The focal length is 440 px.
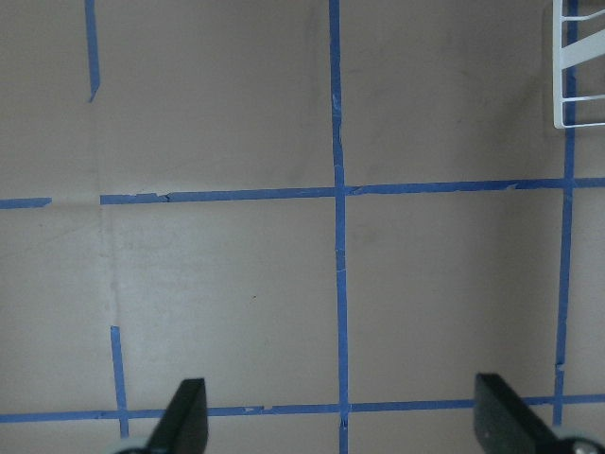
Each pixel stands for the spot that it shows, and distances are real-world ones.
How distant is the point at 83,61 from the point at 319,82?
0.24m

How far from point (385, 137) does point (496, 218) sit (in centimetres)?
14.6

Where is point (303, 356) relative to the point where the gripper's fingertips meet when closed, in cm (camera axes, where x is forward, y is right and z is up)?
(32.3, -1.2, -8.4)

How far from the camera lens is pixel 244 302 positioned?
0.47m

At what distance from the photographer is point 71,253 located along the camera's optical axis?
469 millimetres

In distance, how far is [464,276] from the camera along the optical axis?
0.47 meters

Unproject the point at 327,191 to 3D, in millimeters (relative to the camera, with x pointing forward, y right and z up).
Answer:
(460, 24, 37)

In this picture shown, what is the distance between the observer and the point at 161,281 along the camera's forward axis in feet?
1.55

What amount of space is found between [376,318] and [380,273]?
4.9 centimetres

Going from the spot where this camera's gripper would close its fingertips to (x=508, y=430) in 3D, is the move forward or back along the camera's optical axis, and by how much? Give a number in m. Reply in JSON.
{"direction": "back", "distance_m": 0.040}

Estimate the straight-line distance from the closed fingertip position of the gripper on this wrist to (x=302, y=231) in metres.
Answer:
0.31

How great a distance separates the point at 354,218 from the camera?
0.46 metres

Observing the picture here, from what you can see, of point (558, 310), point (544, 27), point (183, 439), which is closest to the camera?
point (183, 439)

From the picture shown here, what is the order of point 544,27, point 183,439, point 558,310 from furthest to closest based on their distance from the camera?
point 558,310 → point 544,27 → point 183,439

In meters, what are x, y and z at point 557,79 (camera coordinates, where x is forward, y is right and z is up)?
(0.437, 0.252, 0.147)

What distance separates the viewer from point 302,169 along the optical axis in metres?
0.46

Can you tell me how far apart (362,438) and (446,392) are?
0.11 m

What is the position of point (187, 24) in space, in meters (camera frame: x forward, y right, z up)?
(0.440, -0.117, 0.203)

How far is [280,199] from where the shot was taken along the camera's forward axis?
0.46 metres

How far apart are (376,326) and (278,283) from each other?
117mm

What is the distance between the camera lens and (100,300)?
1.561 ft

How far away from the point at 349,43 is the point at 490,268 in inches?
10.89

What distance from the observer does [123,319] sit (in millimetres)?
478

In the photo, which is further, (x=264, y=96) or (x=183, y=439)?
(x=264, y=96)

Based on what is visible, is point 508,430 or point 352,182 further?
point 352,182

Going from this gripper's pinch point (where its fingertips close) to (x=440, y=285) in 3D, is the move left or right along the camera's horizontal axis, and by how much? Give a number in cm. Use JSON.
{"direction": "right", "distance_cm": 13.5}
